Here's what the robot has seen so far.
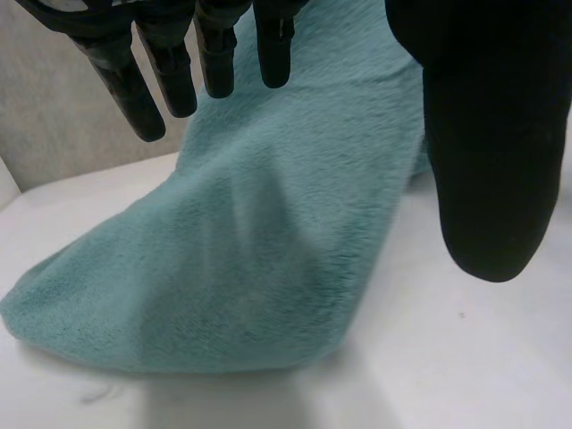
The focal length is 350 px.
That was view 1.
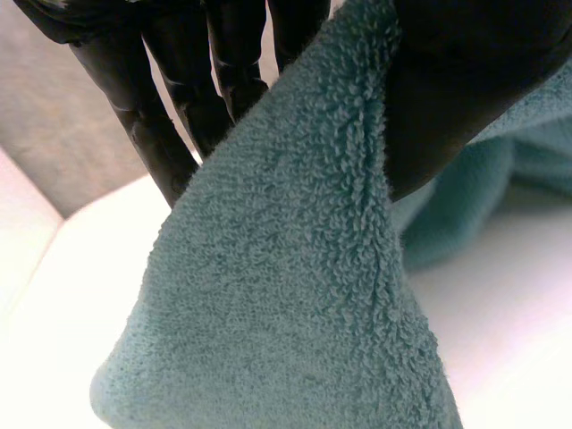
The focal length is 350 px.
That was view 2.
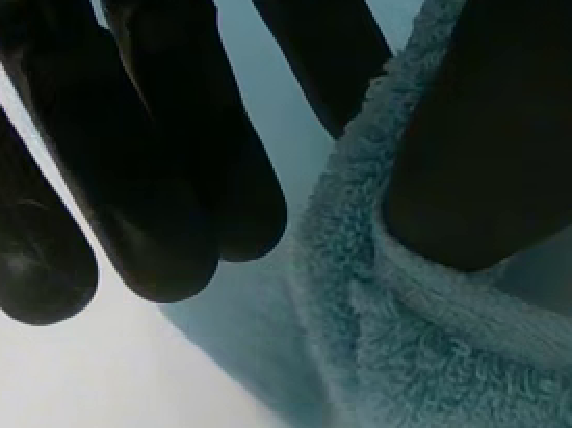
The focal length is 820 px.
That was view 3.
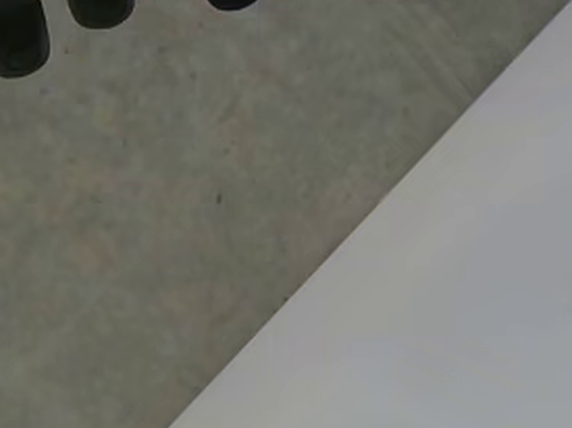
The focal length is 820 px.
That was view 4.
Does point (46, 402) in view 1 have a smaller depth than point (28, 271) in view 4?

Yes

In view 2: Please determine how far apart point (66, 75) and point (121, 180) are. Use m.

0.203 m

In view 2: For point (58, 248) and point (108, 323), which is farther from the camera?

Point (58, 248)

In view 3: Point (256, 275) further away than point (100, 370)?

No

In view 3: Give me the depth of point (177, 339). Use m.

0.274 m

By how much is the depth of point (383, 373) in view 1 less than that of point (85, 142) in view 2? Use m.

0.445 m

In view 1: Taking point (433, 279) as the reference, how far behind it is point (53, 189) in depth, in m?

0.376 m

